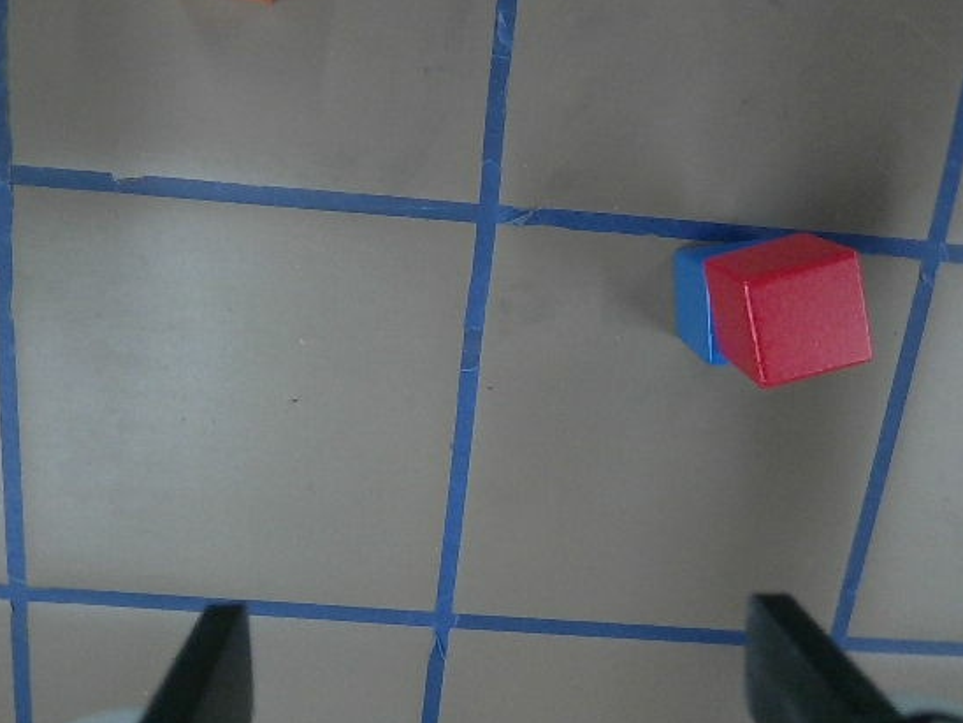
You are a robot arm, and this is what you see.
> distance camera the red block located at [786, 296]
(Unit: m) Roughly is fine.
It's roughly 0.34 m from the lens.
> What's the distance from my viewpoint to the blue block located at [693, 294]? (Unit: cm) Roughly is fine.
Somewhere near 40 cm.
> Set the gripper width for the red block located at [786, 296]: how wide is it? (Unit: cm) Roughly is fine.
6 cm or so.
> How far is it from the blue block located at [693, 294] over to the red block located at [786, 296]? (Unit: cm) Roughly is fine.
Straight line: 7 cm.
